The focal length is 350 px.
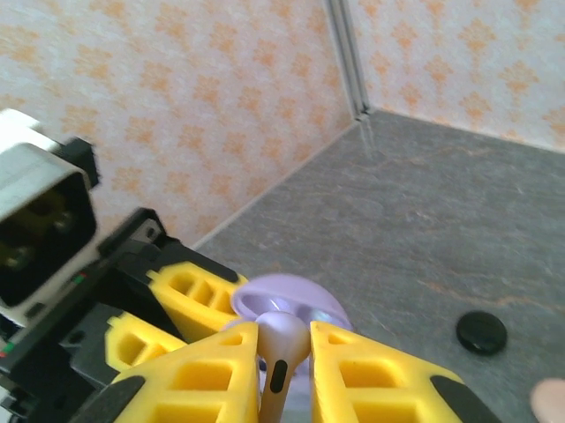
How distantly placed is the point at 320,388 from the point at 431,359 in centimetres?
38.3

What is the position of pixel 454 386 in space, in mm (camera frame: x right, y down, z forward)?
(30, 31, 60)

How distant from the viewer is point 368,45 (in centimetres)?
74.4

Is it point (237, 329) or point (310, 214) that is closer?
point (237, 329)

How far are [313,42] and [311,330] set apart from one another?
76.4 centimetres

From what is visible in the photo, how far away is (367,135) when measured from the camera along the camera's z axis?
0.744 m

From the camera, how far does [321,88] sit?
79.9 cm

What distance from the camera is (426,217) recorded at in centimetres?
52.8

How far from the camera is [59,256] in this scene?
12.5 centimetres

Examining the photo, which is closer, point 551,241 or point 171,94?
point 551,241

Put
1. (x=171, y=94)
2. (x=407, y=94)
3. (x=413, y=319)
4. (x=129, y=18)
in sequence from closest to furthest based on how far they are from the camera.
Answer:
(x=413, y=319)
(x=129, y=18)
(x=171, y=94)
(x=407, y=94)

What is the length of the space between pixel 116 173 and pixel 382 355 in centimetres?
64.0

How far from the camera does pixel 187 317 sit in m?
0.147

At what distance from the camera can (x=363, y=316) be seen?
17.63 inches

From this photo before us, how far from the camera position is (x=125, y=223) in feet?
0.585

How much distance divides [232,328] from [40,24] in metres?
0.592

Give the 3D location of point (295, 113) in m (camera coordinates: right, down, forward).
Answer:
(0.021, -0.217, 0.783)

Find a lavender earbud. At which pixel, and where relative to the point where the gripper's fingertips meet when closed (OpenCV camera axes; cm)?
(280, 363), offset (-0.2, 0.5, -0.5)
